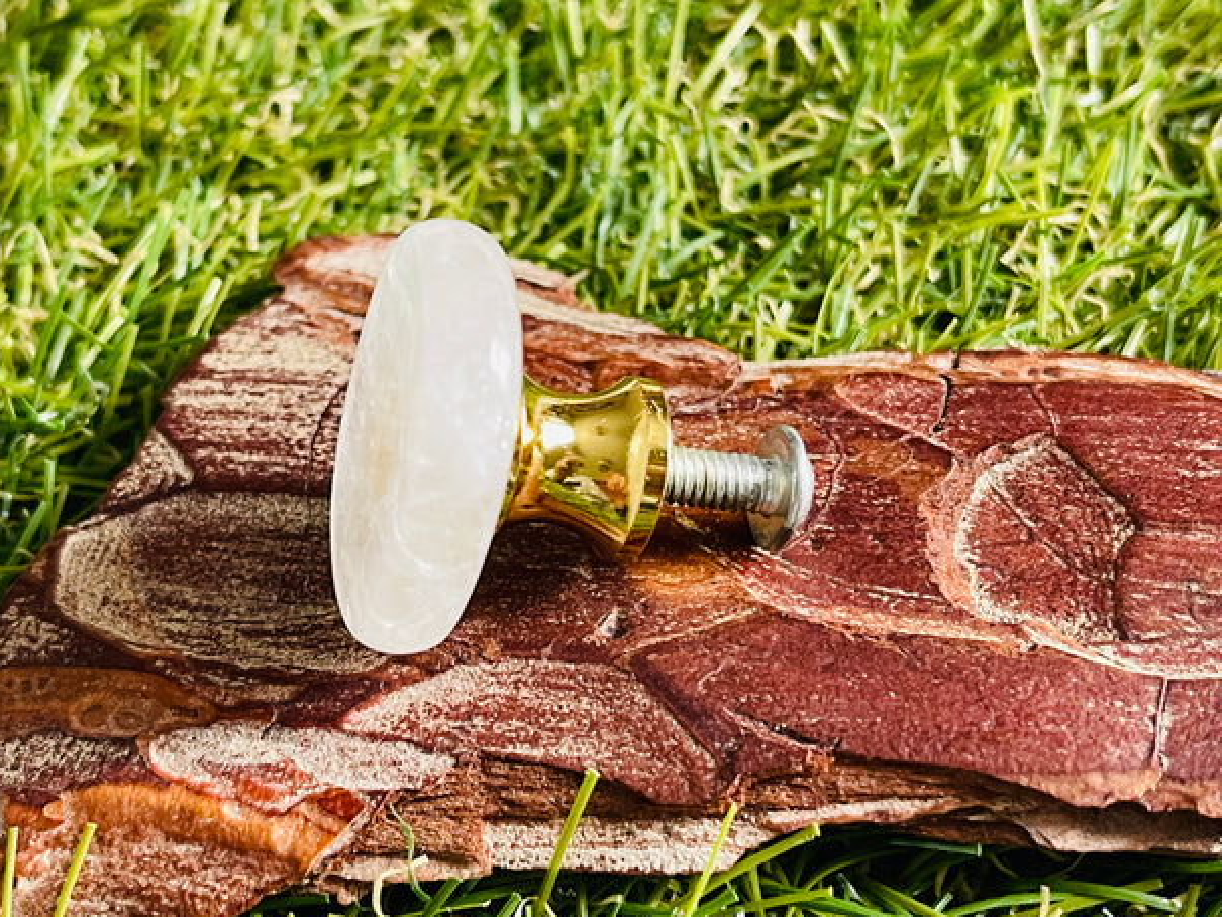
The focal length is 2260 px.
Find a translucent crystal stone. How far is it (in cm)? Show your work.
Position in the image: (425, 435)
Edges: (392, 653), (457, 225)
Span in pixels = √((457 - 392)² + (653 - 225)²) = 433 px
True span ≈ 3.0 cm
Depth = focal length · true span / span in pixels = 2260 · 3.0 / 433 = 15.7 cm
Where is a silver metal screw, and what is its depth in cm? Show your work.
Position in the image: (748, 483)
Edges: (667, 473), (812, 491)
Span in pixels = √((812 - 667)² + (491 - 473)²) = 146 px
True span ≈ 1.1 cm
Depth = focal length · true span / span in pixels = 2260 · 1.1 / 146 = 17.0 cm
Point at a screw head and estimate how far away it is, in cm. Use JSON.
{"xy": [788, 487], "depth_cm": 17.1}
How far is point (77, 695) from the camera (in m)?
0.173
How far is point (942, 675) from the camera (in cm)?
16.9
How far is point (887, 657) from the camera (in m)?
0.170
